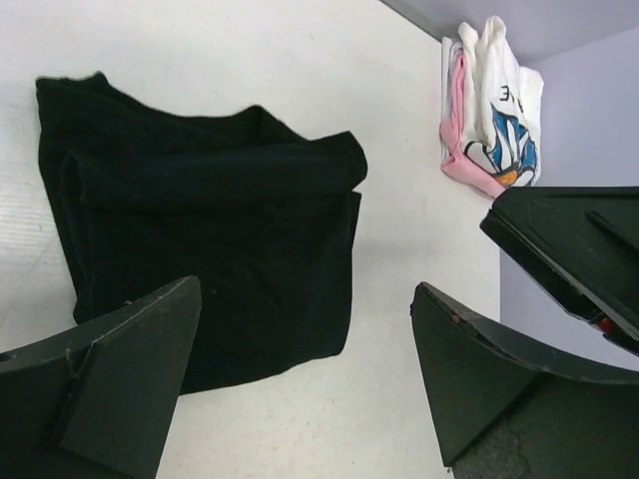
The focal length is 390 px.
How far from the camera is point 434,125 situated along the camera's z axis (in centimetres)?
56.2

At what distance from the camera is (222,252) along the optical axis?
0.326m

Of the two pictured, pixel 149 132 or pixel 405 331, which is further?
pixel 405 331

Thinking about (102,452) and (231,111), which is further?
(231,111)

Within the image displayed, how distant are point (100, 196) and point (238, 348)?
16.0 cm

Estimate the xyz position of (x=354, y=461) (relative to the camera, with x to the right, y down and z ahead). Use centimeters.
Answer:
(4.2, 24.3, 43.6)

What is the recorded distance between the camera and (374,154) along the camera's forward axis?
47.2 cm

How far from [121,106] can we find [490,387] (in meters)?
0.292

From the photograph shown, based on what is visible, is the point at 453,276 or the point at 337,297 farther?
the point at 453,276

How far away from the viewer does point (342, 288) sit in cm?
40.9

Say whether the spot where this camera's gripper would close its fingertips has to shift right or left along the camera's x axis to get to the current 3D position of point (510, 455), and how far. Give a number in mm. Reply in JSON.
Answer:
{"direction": "right", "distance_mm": 41}

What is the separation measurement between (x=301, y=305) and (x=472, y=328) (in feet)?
0.942

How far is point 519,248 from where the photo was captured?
0.225 metres

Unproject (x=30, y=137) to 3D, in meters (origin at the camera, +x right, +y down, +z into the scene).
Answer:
(-0.183, -0.068, 0.248)

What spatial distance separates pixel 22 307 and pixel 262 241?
178 millimetres

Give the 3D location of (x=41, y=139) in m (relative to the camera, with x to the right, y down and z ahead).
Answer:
(-0.178, -0.067, 0.249)

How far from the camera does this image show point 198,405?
1.041 ft

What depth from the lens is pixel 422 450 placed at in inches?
20.55

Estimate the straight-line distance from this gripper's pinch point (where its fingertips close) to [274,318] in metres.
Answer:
0.214

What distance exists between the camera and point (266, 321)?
13.74 inches

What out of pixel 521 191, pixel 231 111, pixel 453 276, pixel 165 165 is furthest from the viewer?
pixel 453 276

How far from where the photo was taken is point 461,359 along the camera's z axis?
3.76 inches

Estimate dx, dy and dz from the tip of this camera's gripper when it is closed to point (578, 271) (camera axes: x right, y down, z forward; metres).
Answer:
(0.111, -0.006, 0.008)

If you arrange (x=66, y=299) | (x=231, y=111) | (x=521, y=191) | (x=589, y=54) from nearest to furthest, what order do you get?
(x=521, y=191) < (x=66, y=299) < (x=231, y=111) < (x=589, y=54)

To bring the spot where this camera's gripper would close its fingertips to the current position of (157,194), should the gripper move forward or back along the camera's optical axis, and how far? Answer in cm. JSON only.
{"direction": "forward", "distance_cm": 13.4}

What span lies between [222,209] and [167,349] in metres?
0.218

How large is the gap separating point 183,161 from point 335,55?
0.236 metres
